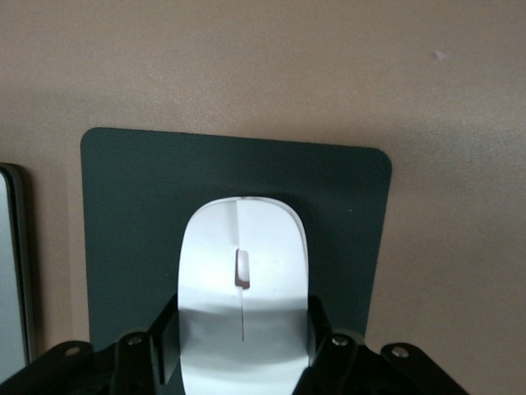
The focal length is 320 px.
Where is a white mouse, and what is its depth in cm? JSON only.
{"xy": [243, 285], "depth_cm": 13.5}
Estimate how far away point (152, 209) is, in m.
0.173
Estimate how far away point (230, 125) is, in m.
0.162
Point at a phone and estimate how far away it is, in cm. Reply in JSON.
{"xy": [17, 333], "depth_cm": 18.2}
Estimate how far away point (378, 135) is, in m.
0.160
